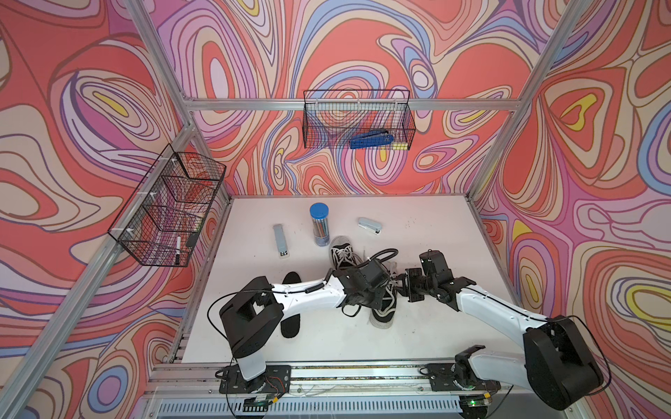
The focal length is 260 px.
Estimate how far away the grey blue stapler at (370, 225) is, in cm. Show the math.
Actual size ~ 11.3 cm
Opposite edges: (358, 219), (382, 231)
Apparent size = sqrt((382 - 358)**2 + (231 - 219)**2) = 27 px
Depth = focal length * actual size / apparent size = 260 * 11.3 / 27 = 108.8 cm
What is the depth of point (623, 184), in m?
0.597
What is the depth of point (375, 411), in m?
0.704
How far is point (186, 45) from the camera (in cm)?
78.4
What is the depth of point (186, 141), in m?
0.891
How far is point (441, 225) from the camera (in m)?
1.119
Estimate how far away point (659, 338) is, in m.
0.533
